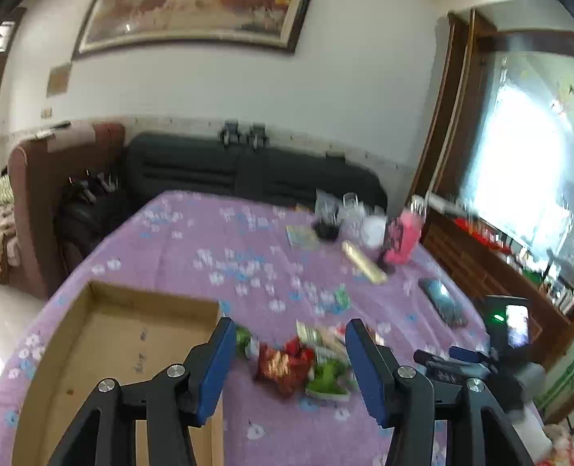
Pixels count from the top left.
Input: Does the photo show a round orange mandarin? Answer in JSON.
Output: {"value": false}
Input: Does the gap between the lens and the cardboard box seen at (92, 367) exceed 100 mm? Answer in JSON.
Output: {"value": true}
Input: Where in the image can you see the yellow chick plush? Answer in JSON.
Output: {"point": null}
